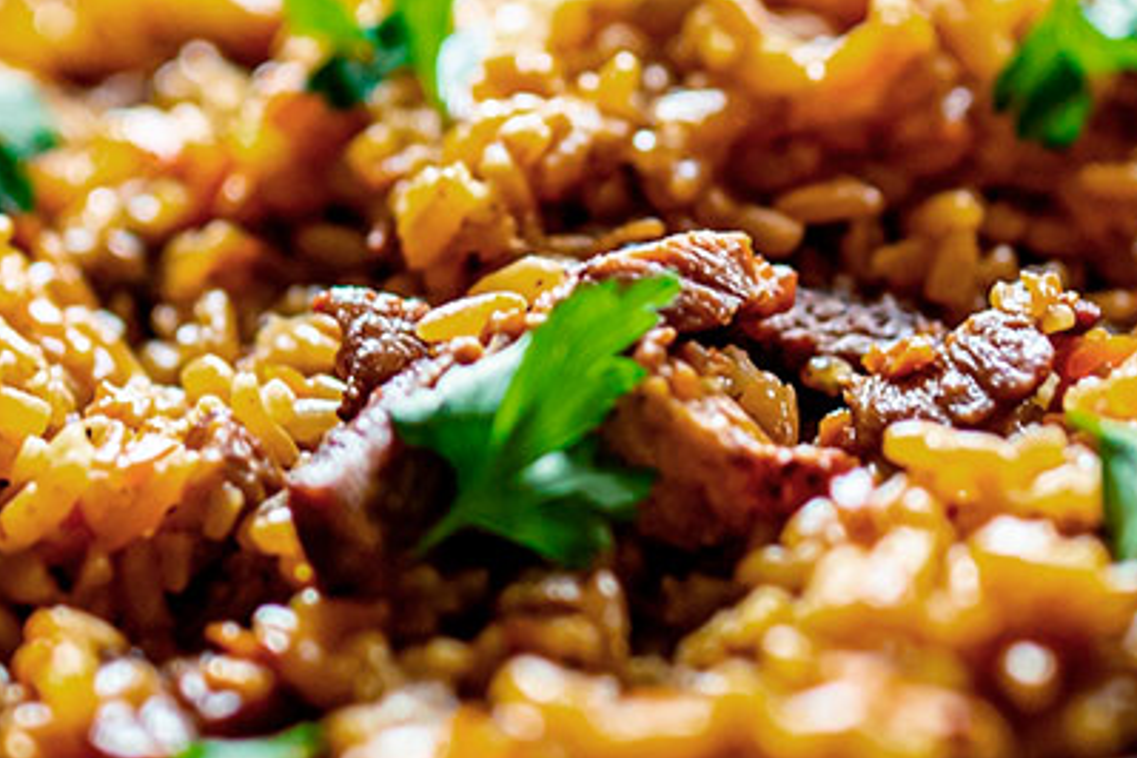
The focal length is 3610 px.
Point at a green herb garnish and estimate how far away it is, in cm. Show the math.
Position in the image: (542, 426)
Endpoints: (428, 548), (639, 277)
Size in pixels = √((639 − 428)² + (548 − 277)²) = 343 px
True size ≈ 3.2 cm
Distance from the camera = focal length × true size ÷ size in pixels = 3610 × 3.2 ÷ 343 = 33.7 cm
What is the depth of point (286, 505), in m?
0.34
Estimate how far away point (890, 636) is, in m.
0.31
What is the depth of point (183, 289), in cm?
37.7
